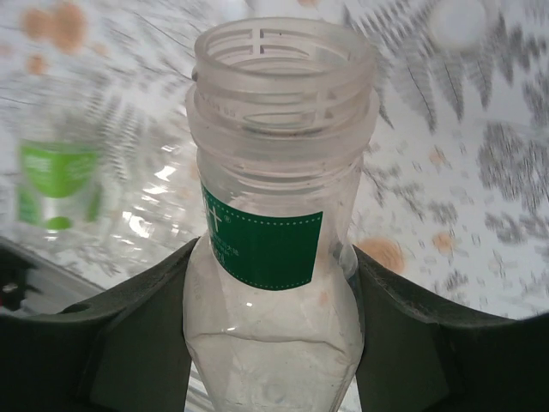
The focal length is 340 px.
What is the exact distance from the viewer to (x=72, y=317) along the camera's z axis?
0.201ft

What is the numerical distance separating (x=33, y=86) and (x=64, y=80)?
1.67 inches

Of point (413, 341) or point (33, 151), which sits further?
point (33, 151)

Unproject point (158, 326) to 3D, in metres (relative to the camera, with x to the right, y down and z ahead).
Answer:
(-0.029, 0.030, 0.081)

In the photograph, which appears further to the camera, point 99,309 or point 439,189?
point 439,189

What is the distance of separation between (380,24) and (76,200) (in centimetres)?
30.4

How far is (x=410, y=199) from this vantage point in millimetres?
264

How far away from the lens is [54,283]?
0.40 metres

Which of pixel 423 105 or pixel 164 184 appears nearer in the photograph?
pixel 423 105

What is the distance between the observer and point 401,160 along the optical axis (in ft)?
0.85

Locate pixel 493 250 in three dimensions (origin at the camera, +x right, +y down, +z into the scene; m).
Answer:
(0.165, 0.034, 0.253)

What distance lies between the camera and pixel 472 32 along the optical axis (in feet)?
0.76

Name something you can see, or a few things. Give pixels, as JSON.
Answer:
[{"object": "banded bottle", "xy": [274, 292]}]

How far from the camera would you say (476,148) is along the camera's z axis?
0.802ft

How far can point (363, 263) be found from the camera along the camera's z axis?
0.368 ft

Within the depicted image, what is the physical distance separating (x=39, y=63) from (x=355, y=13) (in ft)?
1.04

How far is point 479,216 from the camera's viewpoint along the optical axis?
0.25m

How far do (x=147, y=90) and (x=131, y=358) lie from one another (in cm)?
29.7
